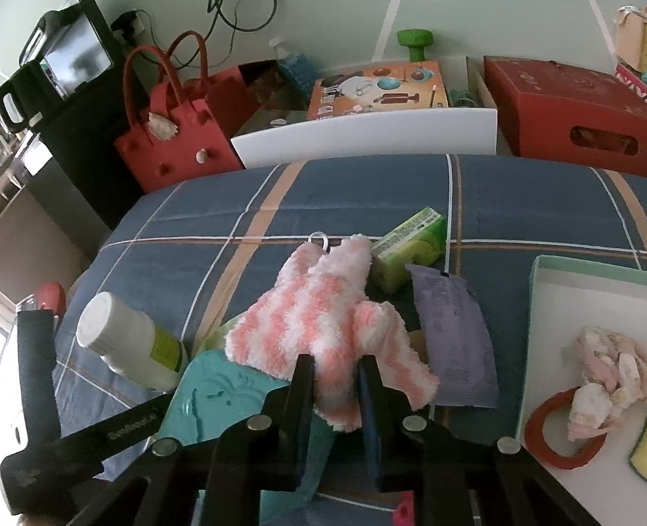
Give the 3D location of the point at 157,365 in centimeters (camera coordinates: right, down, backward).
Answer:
(-14.1, 8.4, -22.6)

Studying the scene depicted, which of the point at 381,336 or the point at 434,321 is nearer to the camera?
the point at 381,336

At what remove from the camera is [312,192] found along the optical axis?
1.204ft

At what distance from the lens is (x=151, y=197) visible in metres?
0.53

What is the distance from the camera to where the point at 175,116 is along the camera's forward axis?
48.2 centimetres

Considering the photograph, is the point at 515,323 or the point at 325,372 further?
the point at 515,323

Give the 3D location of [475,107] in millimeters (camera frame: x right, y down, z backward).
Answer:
(268, -284, -459)

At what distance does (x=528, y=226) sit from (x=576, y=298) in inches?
3.50

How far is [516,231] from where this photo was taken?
24.8 centimetres

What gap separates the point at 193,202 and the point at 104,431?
38.1cm

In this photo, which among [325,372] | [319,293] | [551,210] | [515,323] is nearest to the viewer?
[325,372]

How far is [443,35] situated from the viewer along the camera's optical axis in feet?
1.61

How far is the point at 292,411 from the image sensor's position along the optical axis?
8.0 centimetres

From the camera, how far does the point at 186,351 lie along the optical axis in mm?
270

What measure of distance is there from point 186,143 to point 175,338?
1.340ft

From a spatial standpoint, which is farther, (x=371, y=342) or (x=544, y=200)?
(x=544, y=200)

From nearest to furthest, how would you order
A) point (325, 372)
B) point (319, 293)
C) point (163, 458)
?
point (163, 458), point (325, 372), point (319, 293)

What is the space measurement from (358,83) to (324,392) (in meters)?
0.53

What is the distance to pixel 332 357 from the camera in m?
0.11

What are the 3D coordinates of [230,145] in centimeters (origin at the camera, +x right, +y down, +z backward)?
(-16.0, -20.3, -49.3)

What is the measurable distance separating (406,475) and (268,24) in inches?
30.91

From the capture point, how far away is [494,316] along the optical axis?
0.679 ft

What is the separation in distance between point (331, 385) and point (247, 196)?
34.0 cm
